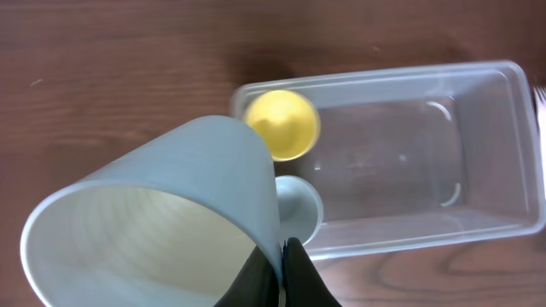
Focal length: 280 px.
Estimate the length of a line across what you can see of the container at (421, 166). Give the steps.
True span ≈ 18.5 cm
Edges: (379, 71), (400, 249)
Span in pixels = √((400 - 379)² + (249 - 71)²) = 179 px
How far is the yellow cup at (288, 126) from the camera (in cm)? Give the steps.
True span ≈ 7.5 cm
Edges: (264, 94), (307, 151)
Span in pixels = √((307 - 264)² + (151 - 94)²) = 71 px
Depth = focal length × true span / span in pixels = 280 × 7.5 / 71 = 29.6 cm
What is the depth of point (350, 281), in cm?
37.4
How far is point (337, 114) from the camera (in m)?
0.38
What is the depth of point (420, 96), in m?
0.38
